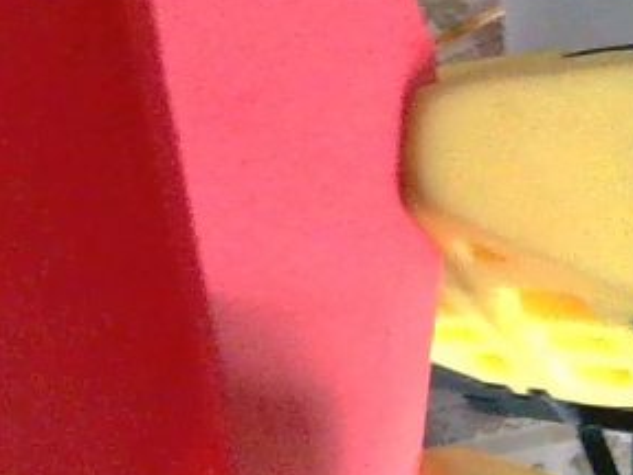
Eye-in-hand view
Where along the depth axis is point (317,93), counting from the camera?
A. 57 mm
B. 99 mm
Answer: B
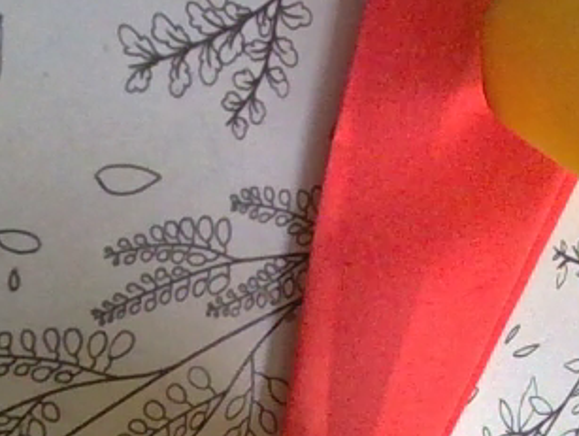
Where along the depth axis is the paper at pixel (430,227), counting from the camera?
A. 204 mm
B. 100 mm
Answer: B
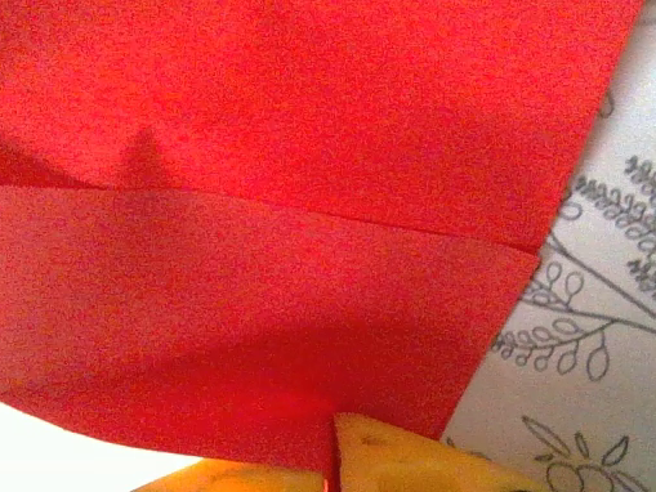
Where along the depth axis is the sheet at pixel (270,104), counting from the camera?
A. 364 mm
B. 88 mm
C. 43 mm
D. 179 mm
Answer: B
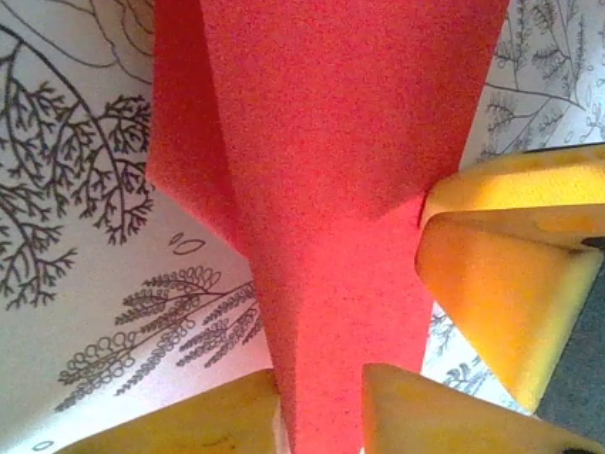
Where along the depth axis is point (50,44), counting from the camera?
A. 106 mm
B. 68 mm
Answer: B
